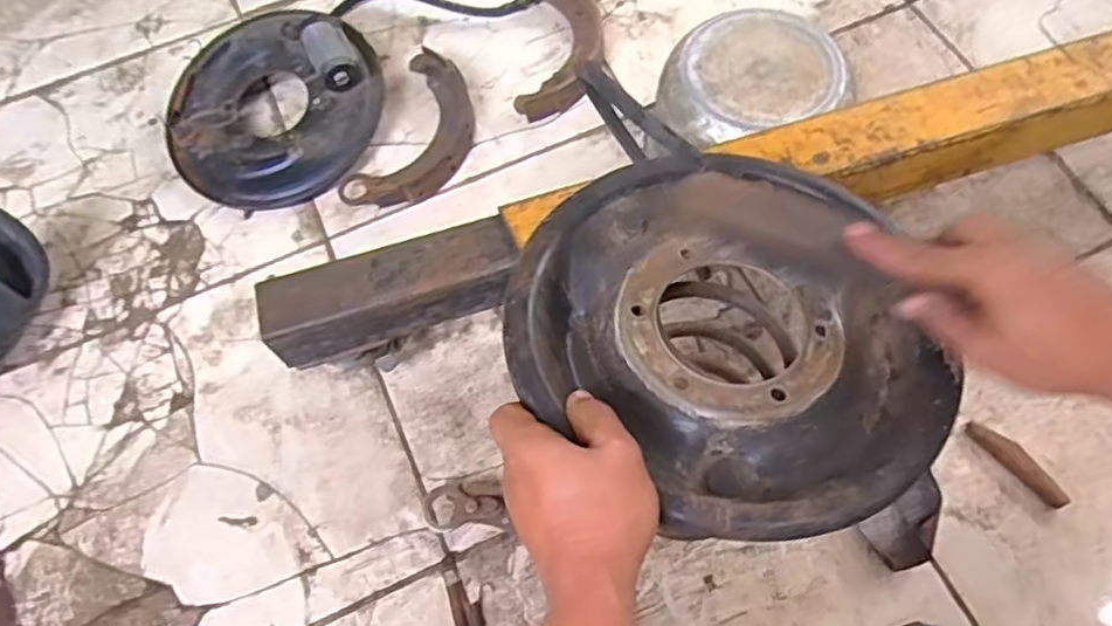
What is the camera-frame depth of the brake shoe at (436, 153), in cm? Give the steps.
Edges: (437, 53), (350, 205)
Actual size parallel to the image plane ≈ 21.5 cm
Size in the image = sqrt((437 - 350)^2 + (205 - 53)^2) = 175 px
Focal length ≈ 750 px
Distance = focal length * actual size / size in the image = 750 * 21.5 / 175 = 92.1 cm
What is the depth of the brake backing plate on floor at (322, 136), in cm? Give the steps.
Edges: (167, 110), (382, 110)
Actual size parallel to the image plane ≈ 26.3 cm
Size in the image = 382 - 167 = 215 px
Distance = focal length * actual size / size in the image = 750 * 26.3 / 215 = 91.7 cm
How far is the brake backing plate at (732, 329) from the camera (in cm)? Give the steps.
Edges: (523, 247), (919, 480)
Actual size parallel to the image plane ≈ 28.1 cm
Size in the image = sqrt((919 - 523)^2 + (480 - 247)^2) = 459 px
Distance = focal length * actual size / size in the image = 750 * 28.1 / 459 = 45.9 cm
